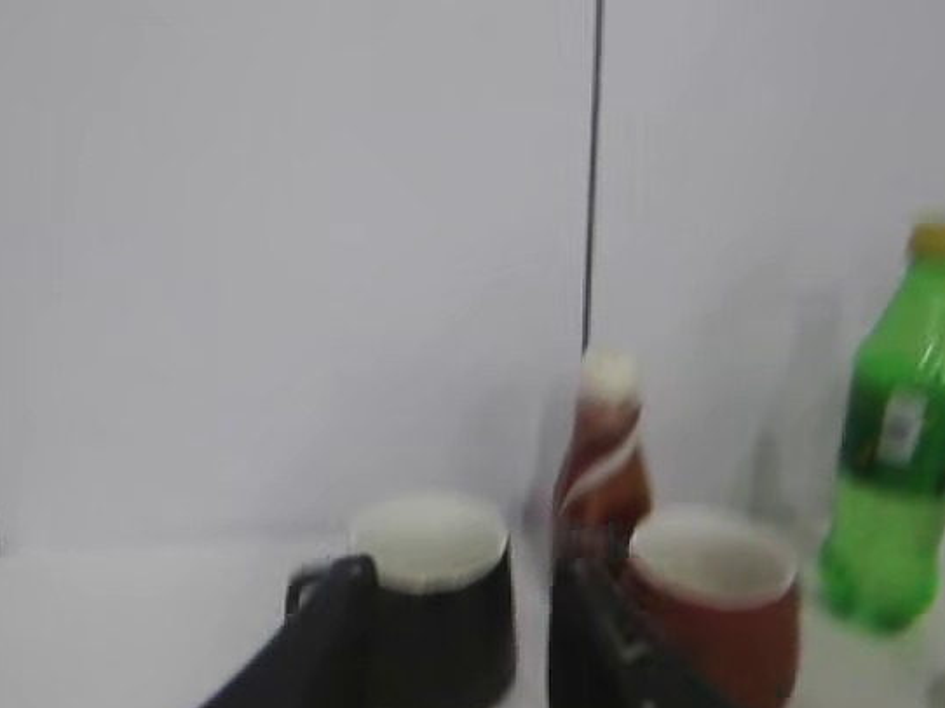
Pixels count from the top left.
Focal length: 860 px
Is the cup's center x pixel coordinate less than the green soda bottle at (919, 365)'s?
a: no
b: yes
b
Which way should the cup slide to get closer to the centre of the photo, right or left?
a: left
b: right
a
